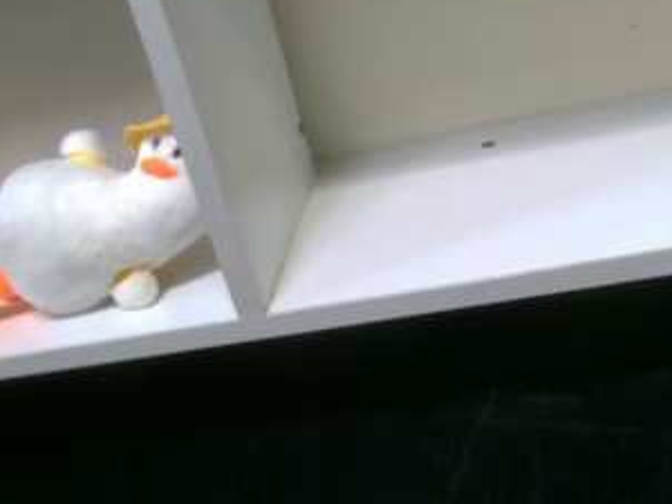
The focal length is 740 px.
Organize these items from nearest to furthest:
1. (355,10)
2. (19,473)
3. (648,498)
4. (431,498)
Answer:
1. (648,498)
2. (431,498)
3. (19,473)
4. (355,10)

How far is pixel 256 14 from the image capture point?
1.342 feet

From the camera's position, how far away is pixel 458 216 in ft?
1.206

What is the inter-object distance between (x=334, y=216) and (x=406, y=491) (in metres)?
0.154

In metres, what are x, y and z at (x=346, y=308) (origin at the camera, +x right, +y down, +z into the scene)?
(0.005, 0.024, 0.317)

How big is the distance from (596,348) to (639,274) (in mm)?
98

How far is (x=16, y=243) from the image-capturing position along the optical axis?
35.0cm

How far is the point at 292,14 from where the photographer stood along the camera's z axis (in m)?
0.457

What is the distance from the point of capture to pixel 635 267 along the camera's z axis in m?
0.294

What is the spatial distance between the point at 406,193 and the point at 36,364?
209 mm

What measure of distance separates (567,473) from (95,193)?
0.814 feet

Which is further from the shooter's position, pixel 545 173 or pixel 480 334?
pixel 480 334

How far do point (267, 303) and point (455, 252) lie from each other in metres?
0.088

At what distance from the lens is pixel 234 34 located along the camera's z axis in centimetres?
36.2

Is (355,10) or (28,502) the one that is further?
(355,10)

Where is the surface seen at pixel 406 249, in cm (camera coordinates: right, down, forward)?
(3.4, -0.1, 34.7)

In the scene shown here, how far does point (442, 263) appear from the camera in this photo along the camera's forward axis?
325mm

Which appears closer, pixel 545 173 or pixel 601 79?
pixel 545 173

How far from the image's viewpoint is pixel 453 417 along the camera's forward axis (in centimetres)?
36.2

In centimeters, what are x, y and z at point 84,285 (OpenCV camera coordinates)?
(-12.1, 1.6, 35.7)

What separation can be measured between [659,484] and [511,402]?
3.29 inches

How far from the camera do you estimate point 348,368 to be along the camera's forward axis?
41.9 centimetres

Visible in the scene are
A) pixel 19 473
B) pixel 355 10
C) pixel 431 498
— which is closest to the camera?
pixel 431 498
